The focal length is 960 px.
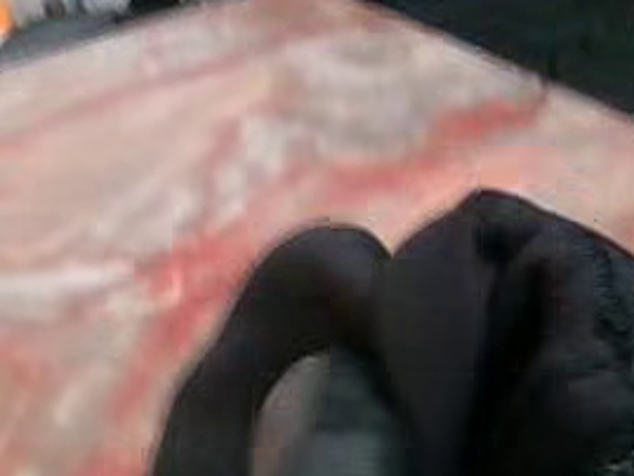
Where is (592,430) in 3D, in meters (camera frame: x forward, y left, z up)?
(0.066, -0.020, -0.014)

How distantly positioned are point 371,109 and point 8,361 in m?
0.251

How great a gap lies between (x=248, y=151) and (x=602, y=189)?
195 mm

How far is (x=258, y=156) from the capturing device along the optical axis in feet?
1.694

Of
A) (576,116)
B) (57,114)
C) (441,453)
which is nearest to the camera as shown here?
(441,453)

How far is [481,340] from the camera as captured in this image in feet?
0.284

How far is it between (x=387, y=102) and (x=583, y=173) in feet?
0.480

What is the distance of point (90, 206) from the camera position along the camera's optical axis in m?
0.502

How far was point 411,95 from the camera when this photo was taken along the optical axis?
1.813 ft

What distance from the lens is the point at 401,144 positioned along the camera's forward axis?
500mm

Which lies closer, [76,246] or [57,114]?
[76,246]

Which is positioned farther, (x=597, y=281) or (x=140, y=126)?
(x=140, y=126)

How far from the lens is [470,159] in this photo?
1.542ft

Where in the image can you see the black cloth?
(550, 338)

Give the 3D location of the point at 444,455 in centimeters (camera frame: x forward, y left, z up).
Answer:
(7.5, -1.0, -1.8)

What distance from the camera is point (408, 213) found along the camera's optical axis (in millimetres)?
435

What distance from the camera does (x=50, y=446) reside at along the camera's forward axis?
33.8cm

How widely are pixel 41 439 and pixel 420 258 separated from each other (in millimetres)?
273
